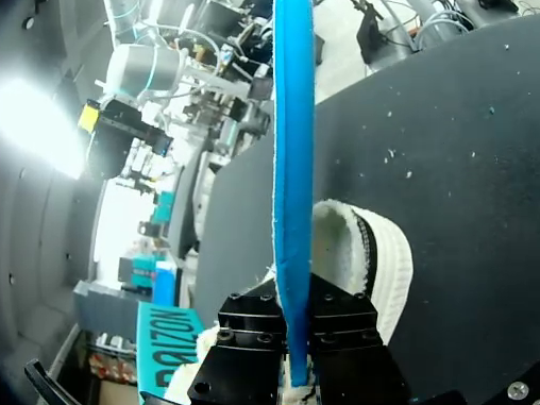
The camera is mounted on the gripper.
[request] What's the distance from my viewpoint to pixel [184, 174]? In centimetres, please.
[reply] approximately 182.3 centimetres
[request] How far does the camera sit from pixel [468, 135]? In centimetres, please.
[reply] approximately 9.5 centimetres
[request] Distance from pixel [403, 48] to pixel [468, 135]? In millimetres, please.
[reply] approximately 875 millimetres
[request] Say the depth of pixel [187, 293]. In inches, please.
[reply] approximately 46.5 inches
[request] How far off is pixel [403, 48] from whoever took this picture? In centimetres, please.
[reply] approximately 62.2 centimetres
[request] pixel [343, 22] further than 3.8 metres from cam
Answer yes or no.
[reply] no
